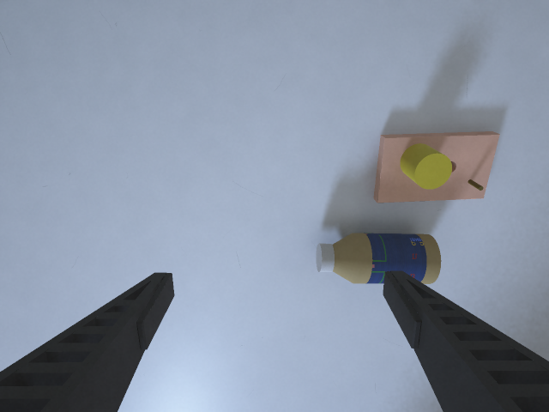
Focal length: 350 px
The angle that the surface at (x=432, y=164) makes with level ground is 0°.
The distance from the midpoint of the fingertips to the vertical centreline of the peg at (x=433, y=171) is 0.155 metres.
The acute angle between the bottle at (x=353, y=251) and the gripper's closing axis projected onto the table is 4°.
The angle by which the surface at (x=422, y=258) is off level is 33°.
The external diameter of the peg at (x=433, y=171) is 0.034 metres.
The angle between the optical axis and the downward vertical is 25°.
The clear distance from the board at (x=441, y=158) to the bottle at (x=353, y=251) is 0.033 metres.
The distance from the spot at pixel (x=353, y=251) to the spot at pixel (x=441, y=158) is 0.119 metres.
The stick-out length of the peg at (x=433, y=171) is 0.034 metres.
